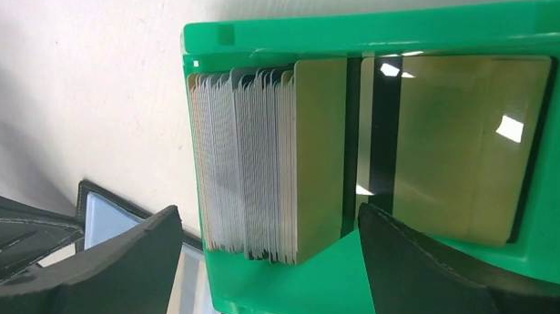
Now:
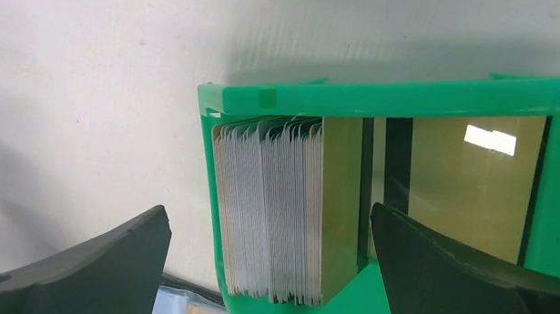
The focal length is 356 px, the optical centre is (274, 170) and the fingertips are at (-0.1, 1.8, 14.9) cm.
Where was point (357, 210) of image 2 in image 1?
[341, 167]
